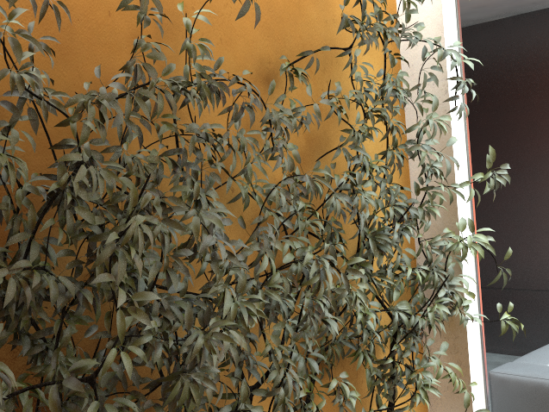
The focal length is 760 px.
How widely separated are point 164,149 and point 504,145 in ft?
15.8

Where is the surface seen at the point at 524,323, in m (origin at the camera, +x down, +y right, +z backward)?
(1.04, 2.21, -6.88)

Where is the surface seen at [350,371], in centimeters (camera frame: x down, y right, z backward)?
(73, 33, -339)

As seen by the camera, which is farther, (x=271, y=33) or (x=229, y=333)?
(x=271, y=33)

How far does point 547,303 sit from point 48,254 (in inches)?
219

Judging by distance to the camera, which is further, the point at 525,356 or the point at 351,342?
the point at 525,356

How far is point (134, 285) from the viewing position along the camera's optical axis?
217 centimetres

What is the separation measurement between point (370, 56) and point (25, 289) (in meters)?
2.16

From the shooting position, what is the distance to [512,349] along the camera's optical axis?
275 inches

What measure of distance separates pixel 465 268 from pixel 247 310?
1.66m

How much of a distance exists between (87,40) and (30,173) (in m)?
0.49

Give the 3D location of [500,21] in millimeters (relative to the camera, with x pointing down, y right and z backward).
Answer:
(-1624, 1980, -6791)

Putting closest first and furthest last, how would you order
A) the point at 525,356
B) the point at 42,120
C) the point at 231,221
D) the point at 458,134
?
the point at 42,120, the point at 231,221, the point at 458,134, the point at 525,356

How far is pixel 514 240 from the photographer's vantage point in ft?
22.5

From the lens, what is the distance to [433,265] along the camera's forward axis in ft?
10.9

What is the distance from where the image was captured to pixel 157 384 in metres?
2.37

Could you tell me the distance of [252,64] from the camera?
3.03 metres

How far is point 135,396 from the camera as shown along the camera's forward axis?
7.47 ft

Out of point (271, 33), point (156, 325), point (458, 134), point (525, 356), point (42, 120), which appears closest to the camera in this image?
point (156, 325)

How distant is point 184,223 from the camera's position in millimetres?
2761

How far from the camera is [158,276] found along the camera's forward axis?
2261mm

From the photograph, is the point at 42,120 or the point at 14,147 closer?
the point at 14,147

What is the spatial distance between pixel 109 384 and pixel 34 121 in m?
0.82
